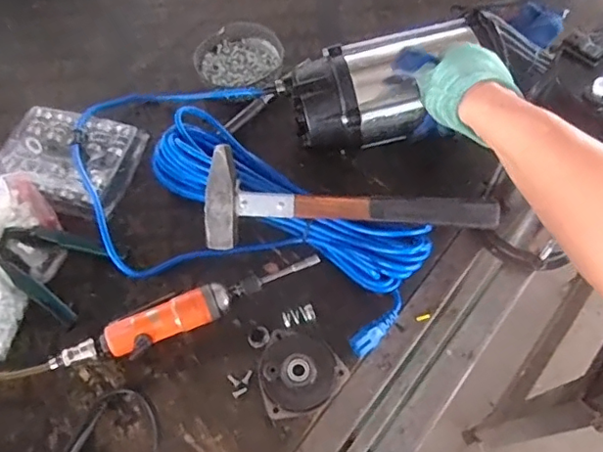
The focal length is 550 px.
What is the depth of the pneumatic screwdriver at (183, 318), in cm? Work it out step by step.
Edge pixels: (52, 368), (318, 255)
True span across the view ≈ 33.4 cm
Span in pixels = sqrt((318 - 52)^2 + (368 - 255)^2) = 289 px
Distance from the camera = focal length * true span / span in pixels = 550 * 33.4 / 289 = 63.6 cm
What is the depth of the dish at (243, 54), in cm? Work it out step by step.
Edge pixels: (193, 54), (284, 54)
True span across the view ≈ 13.4 cm
Span in pixels = 284 - 193 = 91 px
Distance from the camera = focal length * true span / span in pixels = 550 * 13.4 / 91 = 81.0 cm
